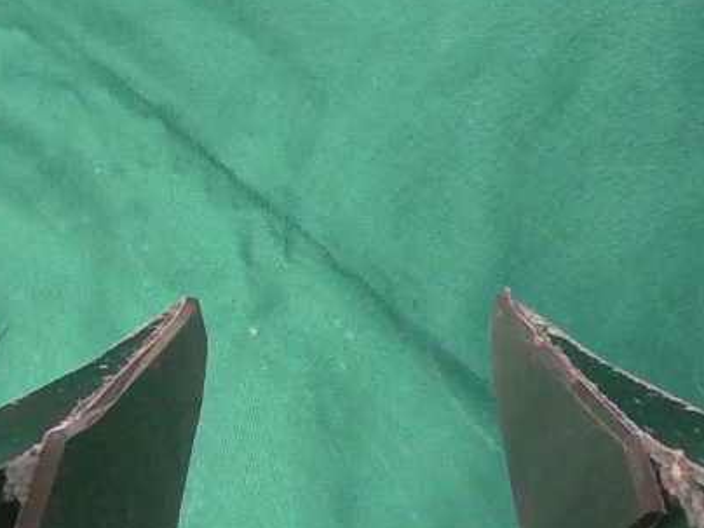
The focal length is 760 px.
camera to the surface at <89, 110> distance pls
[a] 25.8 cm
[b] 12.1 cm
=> a
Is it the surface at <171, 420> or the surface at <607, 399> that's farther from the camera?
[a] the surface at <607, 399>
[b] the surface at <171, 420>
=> b
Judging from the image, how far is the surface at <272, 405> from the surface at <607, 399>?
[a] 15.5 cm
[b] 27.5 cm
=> a
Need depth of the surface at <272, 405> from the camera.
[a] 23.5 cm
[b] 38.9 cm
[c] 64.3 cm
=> a
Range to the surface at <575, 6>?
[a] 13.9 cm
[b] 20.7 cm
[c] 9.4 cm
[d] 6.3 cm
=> b
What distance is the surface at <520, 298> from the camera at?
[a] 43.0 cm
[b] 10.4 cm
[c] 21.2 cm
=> c
